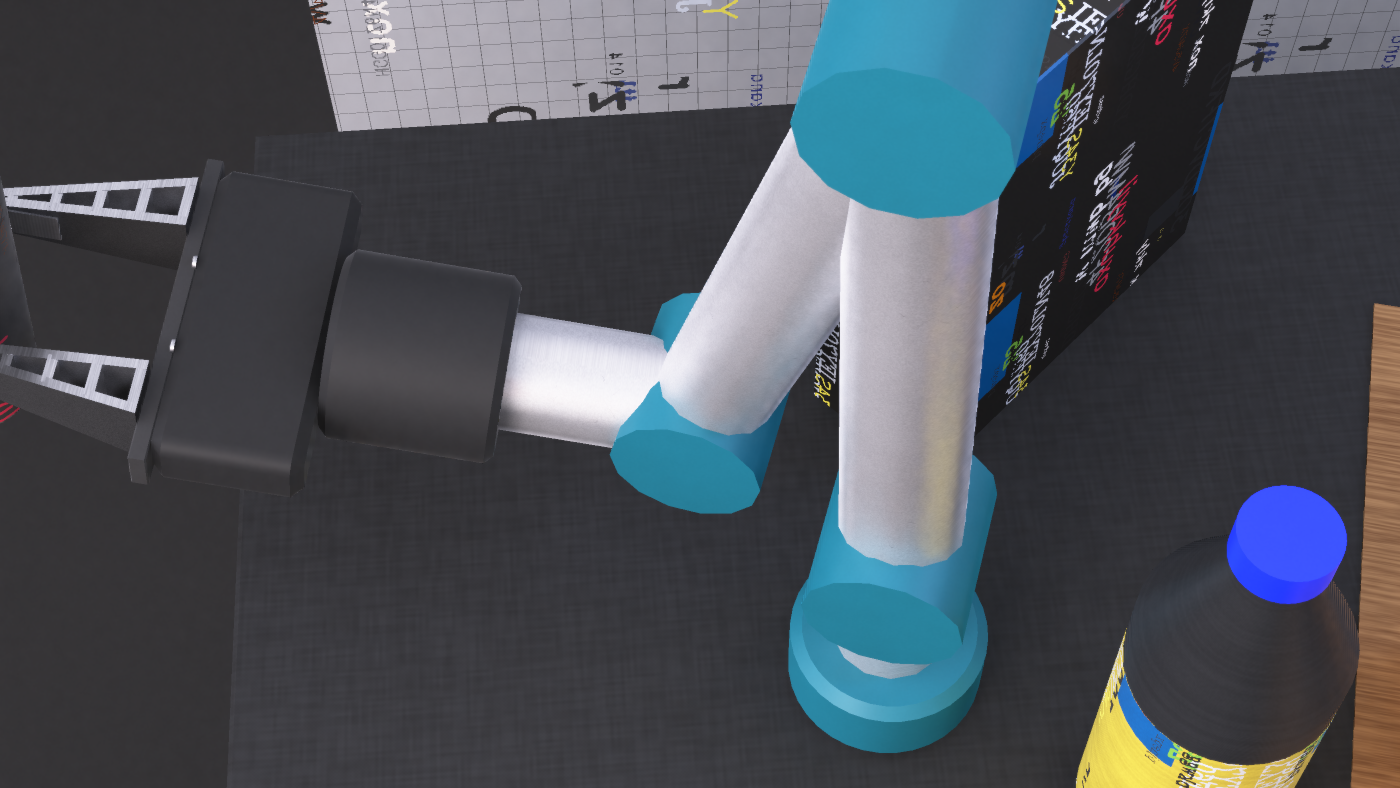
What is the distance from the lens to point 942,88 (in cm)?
49.8

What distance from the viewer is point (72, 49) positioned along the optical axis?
2089 mm

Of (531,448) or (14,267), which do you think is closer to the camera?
(14,267)

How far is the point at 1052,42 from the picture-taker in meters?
0.695

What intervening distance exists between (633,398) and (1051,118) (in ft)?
0.549

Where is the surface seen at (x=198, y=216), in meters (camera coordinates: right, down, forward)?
(-0.174, -0.062, 0.778)

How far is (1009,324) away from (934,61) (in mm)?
325

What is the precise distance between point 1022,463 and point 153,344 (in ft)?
3.960

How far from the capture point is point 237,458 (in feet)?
2.401

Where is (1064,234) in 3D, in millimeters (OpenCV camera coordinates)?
(130, -57, 799)

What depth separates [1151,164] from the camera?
2.712 feet

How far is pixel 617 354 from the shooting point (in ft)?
2.498

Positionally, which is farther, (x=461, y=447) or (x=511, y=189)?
(x=511, y=189)

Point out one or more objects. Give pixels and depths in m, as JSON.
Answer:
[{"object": "bottle", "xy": [1231, 656], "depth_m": 0.635}]

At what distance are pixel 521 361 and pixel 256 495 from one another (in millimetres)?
157

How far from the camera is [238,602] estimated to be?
833 millimetres

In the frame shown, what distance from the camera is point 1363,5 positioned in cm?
129.2

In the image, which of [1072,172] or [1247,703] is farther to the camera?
[1072,172]
